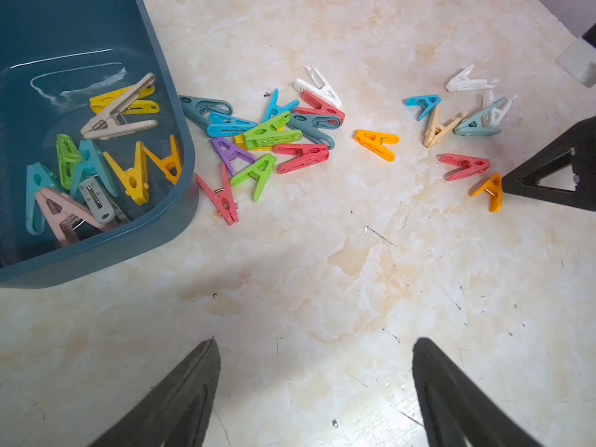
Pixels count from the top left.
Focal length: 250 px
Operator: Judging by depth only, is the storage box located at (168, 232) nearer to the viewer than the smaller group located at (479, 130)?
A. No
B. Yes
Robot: B
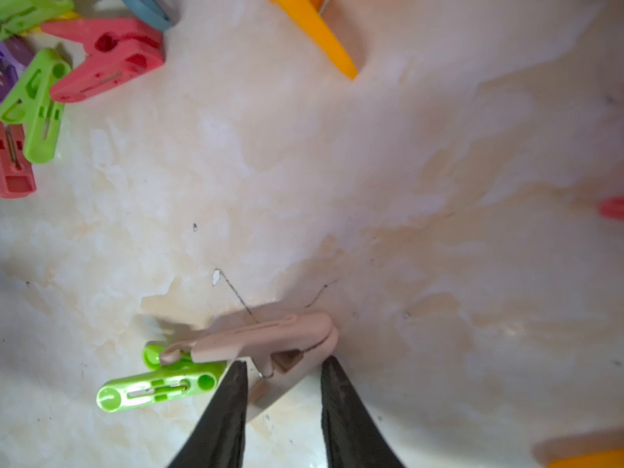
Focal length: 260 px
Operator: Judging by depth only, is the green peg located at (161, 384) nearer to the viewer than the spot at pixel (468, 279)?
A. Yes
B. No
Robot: B
